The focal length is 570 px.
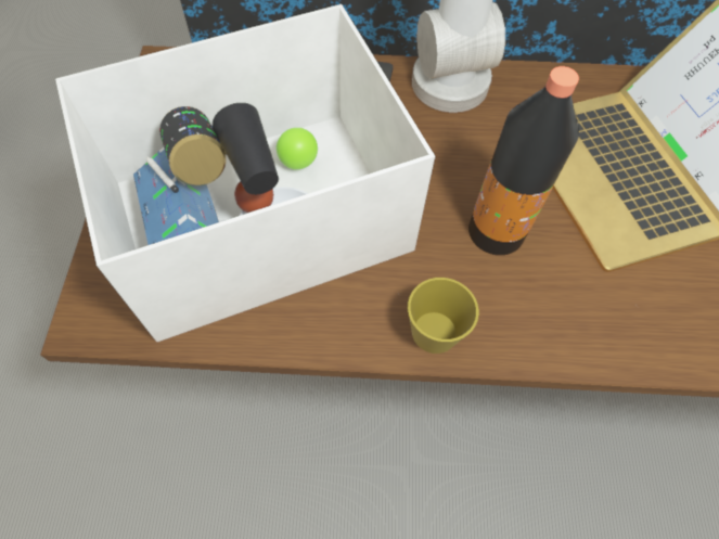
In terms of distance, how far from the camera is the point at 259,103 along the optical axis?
0.90 m

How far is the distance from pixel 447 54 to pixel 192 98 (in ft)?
1.33

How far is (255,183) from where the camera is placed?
27.89 inches

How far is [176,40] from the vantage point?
7.501 ft

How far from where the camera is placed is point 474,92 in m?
0.99

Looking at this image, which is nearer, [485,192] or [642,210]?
[485,192]

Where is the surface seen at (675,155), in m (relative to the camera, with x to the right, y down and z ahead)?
(0.522, -0.189, 0.949)

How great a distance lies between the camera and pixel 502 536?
1.44 meters

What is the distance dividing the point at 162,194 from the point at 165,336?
0.652 feet

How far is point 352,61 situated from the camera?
829 mm

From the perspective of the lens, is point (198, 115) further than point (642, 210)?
No

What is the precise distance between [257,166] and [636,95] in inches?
27.80

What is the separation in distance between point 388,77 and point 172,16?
1717 millimetres

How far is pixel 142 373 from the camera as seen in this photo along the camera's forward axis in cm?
161.4

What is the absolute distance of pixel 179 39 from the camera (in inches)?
90.15

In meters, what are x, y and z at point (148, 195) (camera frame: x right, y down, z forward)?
(-0.302, -0.105, 0.799)
